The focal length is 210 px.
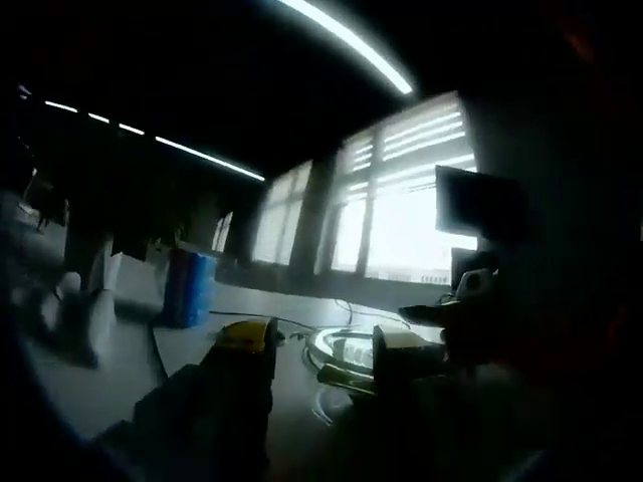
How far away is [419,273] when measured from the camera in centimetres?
152.4

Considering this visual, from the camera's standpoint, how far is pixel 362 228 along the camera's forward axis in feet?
7.10

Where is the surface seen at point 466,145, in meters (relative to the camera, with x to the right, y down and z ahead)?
(1.165, -0.735, 1.381)

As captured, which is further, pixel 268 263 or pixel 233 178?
pixel 233 178

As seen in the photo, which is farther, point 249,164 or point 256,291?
point 249,164

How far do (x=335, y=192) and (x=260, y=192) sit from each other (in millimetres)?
2994

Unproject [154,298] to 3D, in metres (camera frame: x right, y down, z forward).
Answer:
(-0.386, 0.147, 0.341)

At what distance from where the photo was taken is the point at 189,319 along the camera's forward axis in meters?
0.28

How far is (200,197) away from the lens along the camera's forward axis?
4.42 m

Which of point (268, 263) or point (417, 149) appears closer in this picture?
point (417, 149)

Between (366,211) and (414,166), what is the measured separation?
2.245ft

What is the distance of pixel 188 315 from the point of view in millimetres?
277

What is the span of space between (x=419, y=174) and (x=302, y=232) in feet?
5.98

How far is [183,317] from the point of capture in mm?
270

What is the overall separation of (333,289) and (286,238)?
1412 mm

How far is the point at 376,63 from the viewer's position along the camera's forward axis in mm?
1529

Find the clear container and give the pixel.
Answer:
(347, 346)

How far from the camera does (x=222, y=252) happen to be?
478.3 cm
